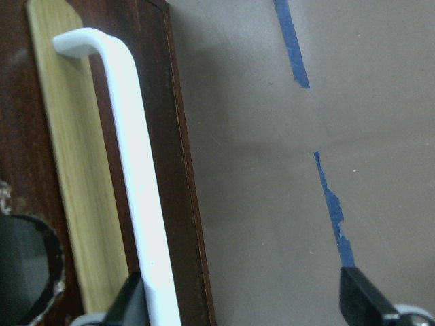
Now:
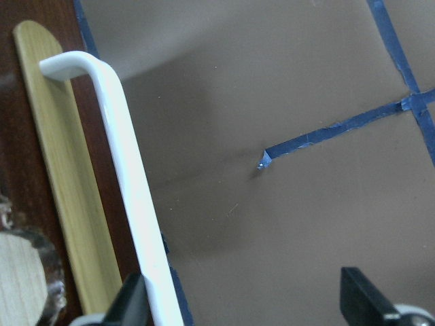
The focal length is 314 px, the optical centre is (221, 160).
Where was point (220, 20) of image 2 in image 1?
out of view
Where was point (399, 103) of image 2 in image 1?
out of view
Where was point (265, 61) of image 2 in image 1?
out of view
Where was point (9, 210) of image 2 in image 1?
moved
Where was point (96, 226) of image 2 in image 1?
moved
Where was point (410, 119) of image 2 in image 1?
out of view
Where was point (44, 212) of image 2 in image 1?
moved
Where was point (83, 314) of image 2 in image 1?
moved
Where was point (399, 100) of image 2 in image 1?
out of view
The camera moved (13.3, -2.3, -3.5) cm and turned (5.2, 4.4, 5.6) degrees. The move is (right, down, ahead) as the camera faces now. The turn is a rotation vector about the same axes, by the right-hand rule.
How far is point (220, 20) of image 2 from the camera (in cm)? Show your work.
In image 1: out of view, so can't triangulate
Depth by eye ≈ 26.8 cm
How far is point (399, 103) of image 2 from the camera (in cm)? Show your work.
In image 1: out of view, so can't triangulate
Depth by eye ≈ 23.3 cm
